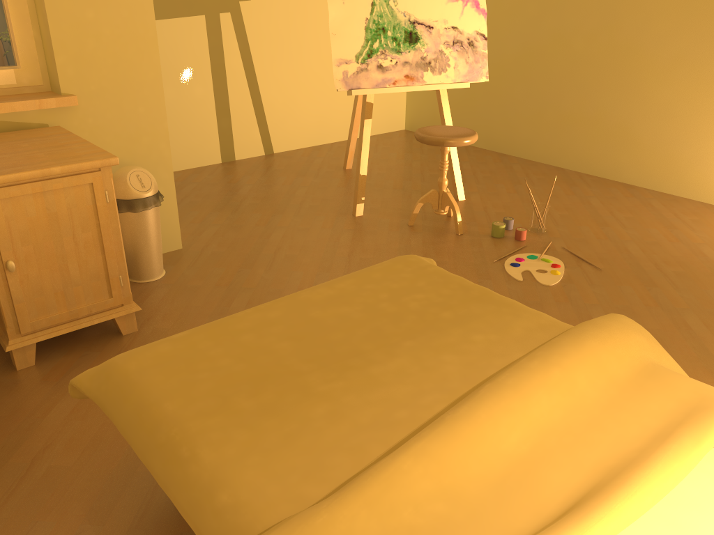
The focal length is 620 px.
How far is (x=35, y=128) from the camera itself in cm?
264

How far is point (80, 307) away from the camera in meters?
2.31

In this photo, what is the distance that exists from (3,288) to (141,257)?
78 cm

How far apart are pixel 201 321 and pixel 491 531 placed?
176 cm

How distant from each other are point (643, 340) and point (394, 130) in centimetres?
458

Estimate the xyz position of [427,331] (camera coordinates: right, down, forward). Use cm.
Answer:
(19, 18, 169)

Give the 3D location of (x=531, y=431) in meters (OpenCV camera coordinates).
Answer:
(0.37, 0.35, 1.30)

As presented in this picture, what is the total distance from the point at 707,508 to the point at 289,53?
4485 millimetres

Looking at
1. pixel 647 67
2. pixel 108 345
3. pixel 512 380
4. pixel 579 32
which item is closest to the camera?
pixel 512 380

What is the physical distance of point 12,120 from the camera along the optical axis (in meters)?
2.58

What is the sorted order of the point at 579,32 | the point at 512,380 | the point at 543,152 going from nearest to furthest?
the point at 512,380, the point at 579,32, the point at 543,152

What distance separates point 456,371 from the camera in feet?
4.98

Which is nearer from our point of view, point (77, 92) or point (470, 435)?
point (470, 435)

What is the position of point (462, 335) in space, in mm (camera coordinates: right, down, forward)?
(286, 184, 1676)

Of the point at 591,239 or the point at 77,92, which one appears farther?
the point at 591,239

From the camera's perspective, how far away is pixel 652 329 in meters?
2.55

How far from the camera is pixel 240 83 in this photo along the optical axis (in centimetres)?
473

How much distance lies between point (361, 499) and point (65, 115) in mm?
2331

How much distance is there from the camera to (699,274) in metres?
3.05

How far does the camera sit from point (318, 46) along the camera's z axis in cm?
507

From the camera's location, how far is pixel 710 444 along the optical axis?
4.09ft

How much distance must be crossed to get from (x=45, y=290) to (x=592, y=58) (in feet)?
12.7

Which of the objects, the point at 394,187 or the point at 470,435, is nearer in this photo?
the point at 470,435
